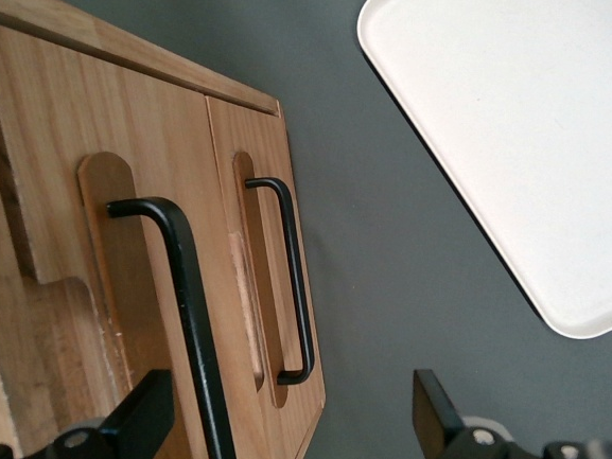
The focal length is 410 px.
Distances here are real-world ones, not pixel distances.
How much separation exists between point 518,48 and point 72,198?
0.38 metres

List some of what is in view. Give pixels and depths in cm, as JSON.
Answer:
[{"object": "cream tray", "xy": [521, 121], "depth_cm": 36.9}]

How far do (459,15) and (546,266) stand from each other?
0.25 meters

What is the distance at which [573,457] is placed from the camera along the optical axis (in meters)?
0.08

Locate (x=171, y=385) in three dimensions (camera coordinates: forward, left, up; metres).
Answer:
(0.141, 0.047, -0.054)

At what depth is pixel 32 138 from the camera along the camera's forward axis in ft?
0.48

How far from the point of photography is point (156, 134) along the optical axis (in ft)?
0.71

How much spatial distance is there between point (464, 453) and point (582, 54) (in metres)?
0.39

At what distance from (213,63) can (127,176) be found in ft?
0.98

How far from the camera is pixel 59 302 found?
15.4 centimetres

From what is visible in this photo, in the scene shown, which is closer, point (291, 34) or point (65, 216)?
point (65, 216)

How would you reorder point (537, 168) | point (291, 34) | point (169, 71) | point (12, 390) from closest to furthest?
point (12, 390) → point (169, 71) → point (537, 168) → point (291, 34)

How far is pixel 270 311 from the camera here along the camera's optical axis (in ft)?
1.09

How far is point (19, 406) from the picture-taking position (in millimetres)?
131

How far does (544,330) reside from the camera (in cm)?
39.4

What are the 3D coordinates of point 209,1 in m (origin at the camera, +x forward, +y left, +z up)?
(0.432, 0.101, 0.239)

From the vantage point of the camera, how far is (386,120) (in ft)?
1.32

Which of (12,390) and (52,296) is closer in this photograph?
(12,390)
